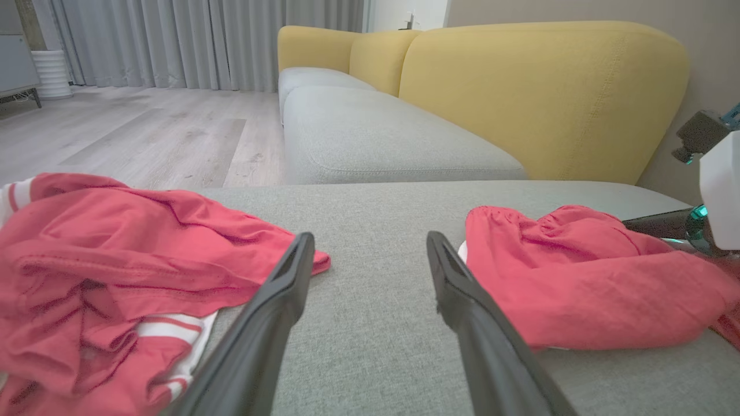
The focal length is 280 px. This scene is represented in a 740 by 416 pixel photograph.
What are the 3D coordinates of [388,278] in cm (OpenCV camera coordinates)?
(1.4, 4.6, 22.4)

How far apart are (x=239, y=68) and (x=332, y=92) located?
2.516 meters

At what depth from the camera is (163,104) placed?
88.87 inches

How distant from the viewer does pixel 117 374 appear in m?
0.130

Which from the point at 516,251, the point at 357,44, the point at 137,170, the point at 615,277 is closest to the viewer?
the point at 615,277

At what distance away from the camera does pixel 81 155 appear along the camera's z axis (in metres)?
1.265

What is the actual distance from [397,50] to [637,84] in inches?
47.94

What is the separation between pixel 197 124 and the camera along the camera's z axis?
6.073 ft

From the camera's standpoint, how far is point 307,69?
85.10 inches

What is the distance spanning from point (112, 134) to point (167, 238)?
1.932 meters

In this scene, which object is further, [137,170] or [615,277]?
[137,170]

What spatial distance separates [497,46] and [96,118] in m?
2.399

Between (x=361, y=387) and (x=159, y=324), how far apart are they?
12.0 centimetres

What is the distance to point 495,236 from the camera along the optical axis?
24.2cm

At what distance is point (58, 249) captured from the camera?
0.136 metres

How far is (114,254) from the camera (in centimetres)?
15.6

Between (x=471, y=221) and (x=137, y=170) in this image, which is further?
(x=137, y=170)

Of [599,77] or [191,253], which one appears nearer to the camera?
[191,253]

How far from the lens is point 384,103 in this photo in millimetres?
1072

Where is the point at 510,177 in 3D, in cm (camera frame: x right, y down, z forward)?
(33.7, -10.5, 67.5)

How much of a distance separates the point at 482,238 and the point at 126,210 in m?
0.271

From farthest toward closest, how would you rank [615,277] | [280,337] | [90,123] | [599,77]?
[90,123] > [599,77] > [615,277] > [280,337]

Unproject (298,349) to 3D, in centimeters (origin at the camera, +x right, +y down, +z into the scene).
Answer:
(-4.3, 7.8, 16.8)
